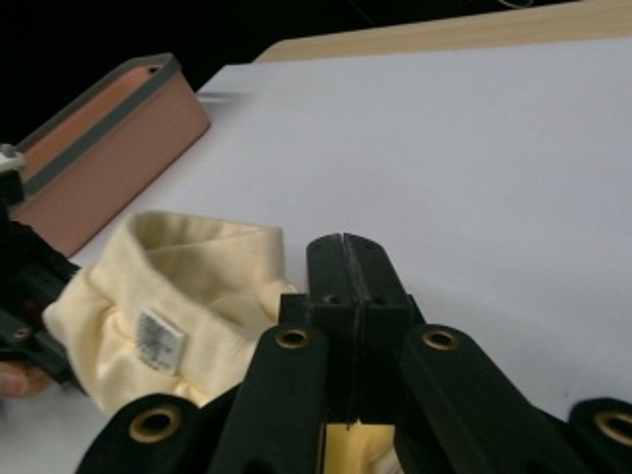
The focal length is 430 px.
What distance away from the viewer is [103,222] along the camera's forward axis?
18.25 inches

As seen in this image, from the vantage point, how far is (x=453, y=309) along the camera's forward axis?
0.694 ft

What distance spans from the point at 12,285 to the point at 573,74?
365mm

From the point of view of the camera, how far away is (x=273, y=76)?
21.54 inches

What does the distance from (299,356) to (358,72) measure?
417 mm

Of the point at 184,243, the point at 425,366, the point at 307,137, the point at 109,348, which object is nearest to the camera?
the point at 425,366

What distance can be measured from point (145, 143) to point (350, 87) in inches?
9.14

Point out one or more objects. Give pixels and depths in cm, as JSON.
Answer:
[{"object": "bin", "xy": [107, 139], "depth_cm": 43.9}]

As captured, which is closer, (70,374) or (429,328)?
(429,328)

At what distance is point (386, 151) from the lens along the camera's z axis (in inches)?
12.80

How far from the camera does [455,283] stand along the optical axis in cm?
22.1

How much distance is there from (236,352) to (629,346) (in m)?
0.150

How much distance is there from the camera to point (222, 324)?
0.121 m

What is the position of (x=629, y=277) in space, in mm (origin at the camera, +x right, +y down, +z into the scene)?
(131, 17, 184)

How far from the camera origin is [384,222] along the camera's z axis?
0.274m

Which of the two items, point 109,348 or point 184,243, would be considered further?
point 184,243

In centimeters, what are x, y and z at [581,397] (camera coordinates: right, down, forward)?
(9.9, 6.0, 16.3)

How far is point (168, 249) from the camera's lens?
174 mm
